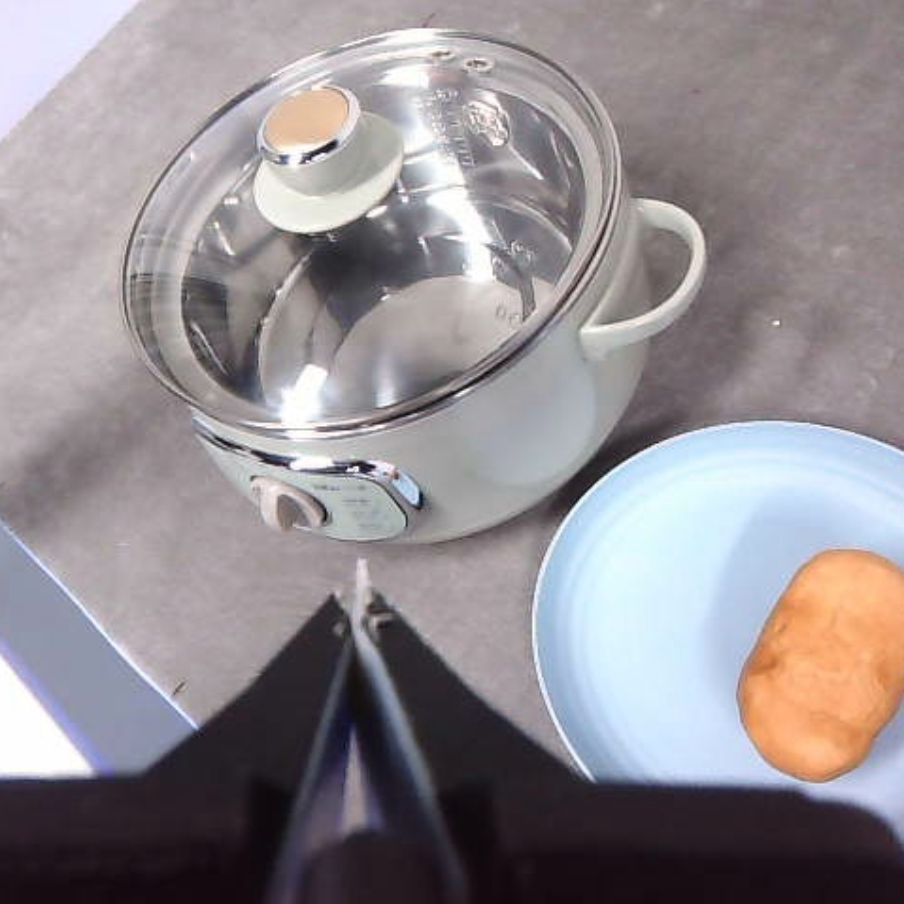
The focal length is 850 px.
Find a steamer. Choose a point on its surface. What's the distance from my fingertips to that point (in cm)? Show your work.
Where the fingertips would meet: pixel (356, 612), depth ≈ 13.4 cm
Steamer: pixel (550, 406), depth ≈ 36.6 cm
Ahead = object depth - fingertip depth = 36.6 - 13.4 = 23.2 cm
Right of the fingertips ≈ 8.3 cm
Down from the fingertips ≈ -4.4 cm
Straight-line distance = √(ahead² + right² + down²) = √(23.2² + 8.3² + (-4.4)²) = 25.0 cm
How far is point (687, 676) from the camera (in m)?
0.38
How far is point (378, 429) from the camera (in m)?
0.35
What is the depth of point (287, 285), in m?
0.50
